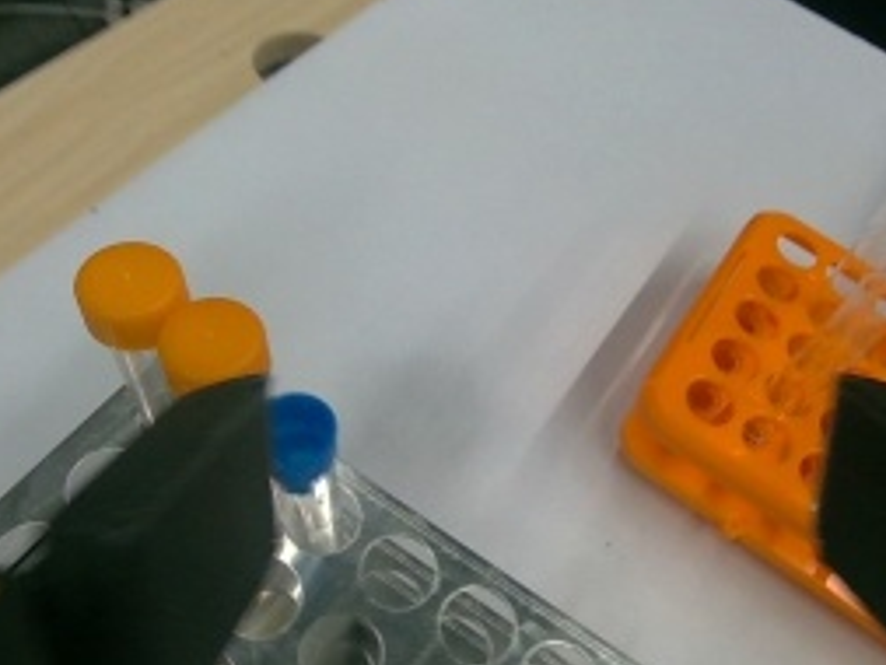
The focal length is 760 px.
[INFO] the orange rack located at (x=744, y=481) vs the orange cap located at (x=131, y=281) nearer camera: the orange cap
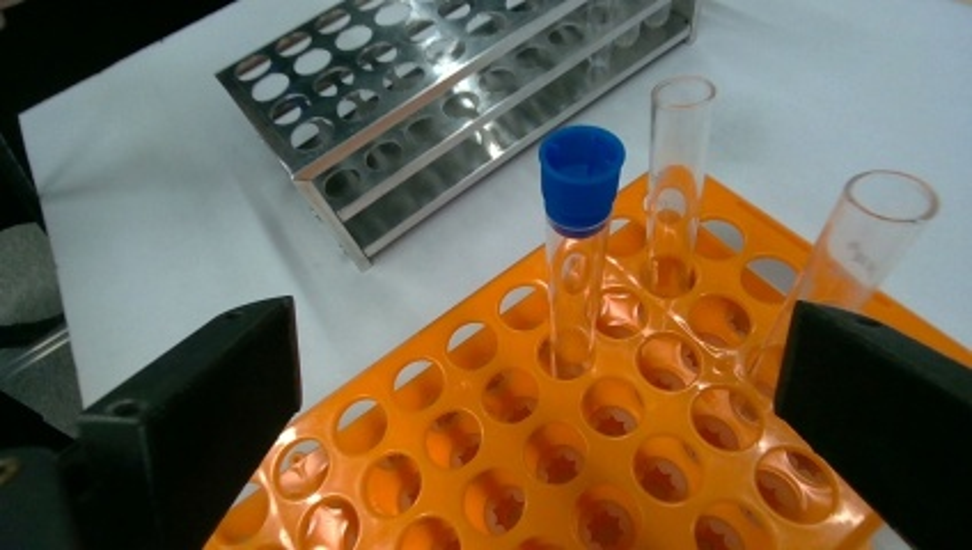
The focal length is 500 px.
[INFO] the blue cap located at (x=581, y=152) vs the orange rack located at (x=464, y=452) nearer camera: the blue cap
